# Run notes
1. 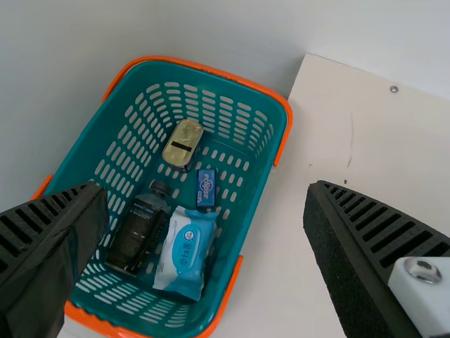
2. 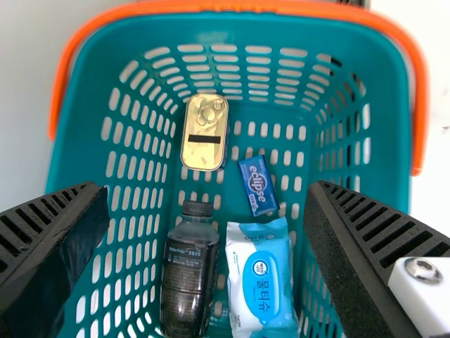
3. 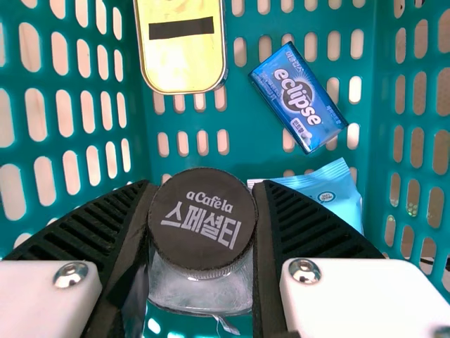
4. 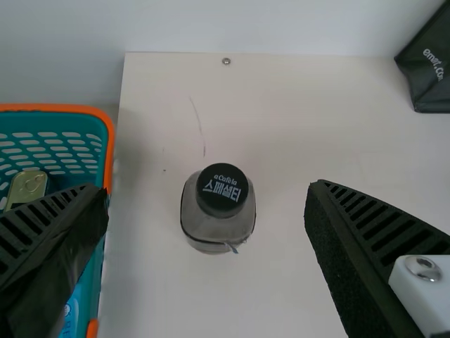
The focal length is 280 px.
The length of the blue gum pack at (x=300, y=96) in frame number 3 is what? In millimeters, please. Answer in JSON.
{"answer_mm": 76}
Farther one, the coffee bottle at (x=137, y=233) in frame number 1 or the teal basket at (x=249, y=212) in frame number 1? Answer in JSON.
{"answer": "coffee bottle"}
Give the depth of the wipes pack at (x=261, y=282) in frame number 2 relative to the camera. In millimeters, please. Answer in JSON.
{"answer_mm": 321}
